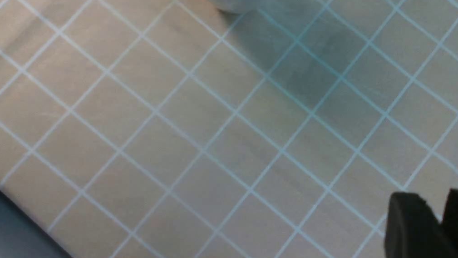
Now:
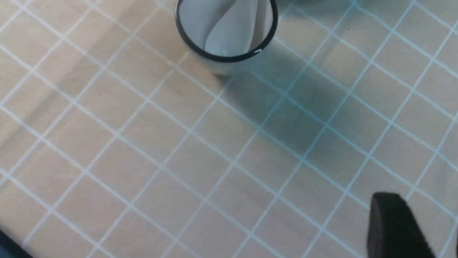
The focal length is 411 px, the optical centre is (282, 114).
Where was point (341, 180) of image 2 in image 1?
[352, 138]
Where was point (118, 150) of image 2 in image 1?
[108, 89]
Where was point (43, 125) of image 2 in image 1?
[24, 55]
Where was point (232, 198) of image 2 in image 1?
[232, 150]
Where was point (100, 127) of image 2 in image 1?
[88, 62]
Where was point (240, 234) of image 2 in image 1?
[239, 189]
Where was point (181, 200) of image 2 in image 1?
[176, 148]
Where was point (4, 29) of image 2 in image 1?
out of view
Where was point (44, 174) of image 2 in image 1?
[24, 110]
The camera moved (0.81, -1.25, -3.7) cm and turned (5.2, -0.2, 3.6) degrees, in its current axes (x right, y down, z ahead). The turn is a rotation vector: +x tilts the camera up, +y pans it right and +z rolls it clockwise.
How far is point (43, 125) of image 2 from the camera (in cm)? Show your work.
Match in image 1: (24, 55)
Lens distortion: small
Corrected for the turn = (24, 55) rotated by (-5.2, 0.2, -3.6) degrees = (26, 109)
Parallax in x = 26 − 43 = -17 px
Pixels from centre = 26 − 282 = -256 px
Depth = (focal length × move right − pixels from centre × move ahead) ÷ parallax = (411 × 0.81 − (-256) × (-3.7)) ÷ (-17) = (332.91 − 947.2) ÷ (-17) = -614.29 ÷ (-17) = 36.1 cm
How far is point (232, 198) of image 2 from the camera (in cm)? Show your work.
Match in image 1: (232, 150)
Lens distortion: small
Corrected for the turn = (232, 150) rotated by (-5.2, 0.2, -3.6) degrees = (236, 191)
Parallax in y = 191 − 198 = -7 px, too small to triangulate
Estimated depth ≈ 35.7 cm
